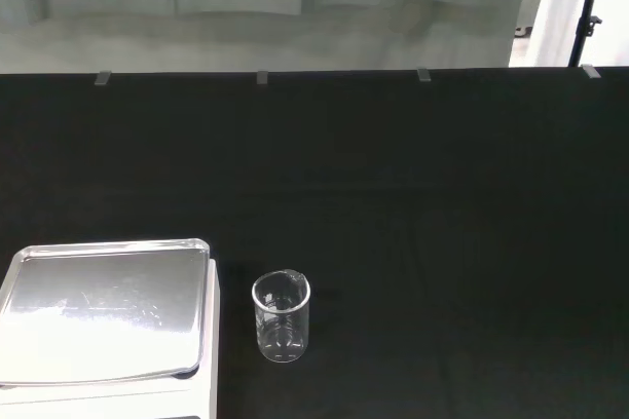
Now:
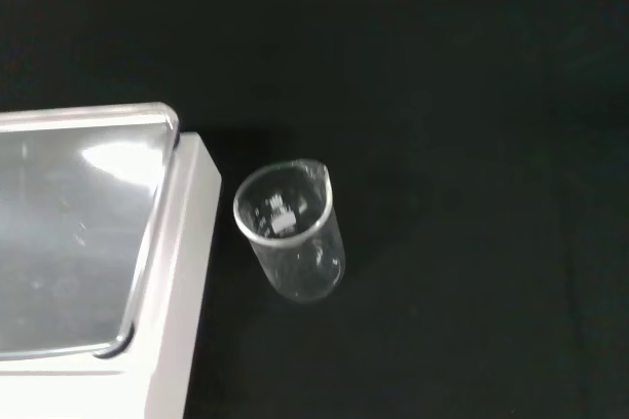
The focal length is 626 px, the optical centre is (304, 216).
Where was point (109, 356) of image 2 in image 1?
[186, 376]
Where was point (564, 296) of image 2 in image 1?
[437, 351]
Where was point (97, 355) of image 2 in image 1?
[179, 375]
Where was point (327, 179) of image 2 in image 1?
[305, 280]
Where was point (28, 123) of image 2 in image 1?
[104, 250]
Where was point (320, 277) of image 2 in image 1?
[297, 343]
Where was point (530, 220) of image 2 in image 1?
[414, 312]
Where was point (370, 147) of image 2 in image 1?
[314, 274]
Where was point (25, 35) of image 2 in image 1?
[54, 203]
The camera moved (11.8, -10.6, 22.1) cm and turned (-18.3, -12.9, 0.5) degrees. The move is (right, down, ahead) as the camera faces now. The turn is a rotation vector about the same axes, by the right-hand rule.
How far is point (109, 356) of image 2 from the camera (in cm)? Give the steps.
In image 1: (186, 376)
Lens distortion: small
Without the rotation = (186, 376) rotated by (18.3, 12.9, -0.5) degrees = (331, 171)
Disparity in x = 331 − 109 = 222 px
Pixels from centre = 331 − 304 = 27 px
Depth = (focal length × move right − pixels from centre × move ahead) / disparity = (626 × 11.8 − 27 × 22.1) / 222 = (7386.8 − 596.7) / 222 = 6790.1 / 222 = 30.6 cm
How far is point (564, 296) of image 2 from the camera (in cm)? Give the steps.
In image 1: (437, 351)
Lens distortion: small
Without the rotation = (437, 351) rotated by (18.3, 12.9, -0.5) degrees = (592, 149)
Disparity in y = 149 − 296 = -147 px
Pixels from centre = 149 − 216 = -67 px
Depth = (focal length × move down − pixels from centre × move ahead) / disparity = (626 × (-10.6) − (-67) × 22.1) / (-147) = (-6635.6 − (-1480.7)) / (-147) = -5154.9 / (-147) = 35.1 cm
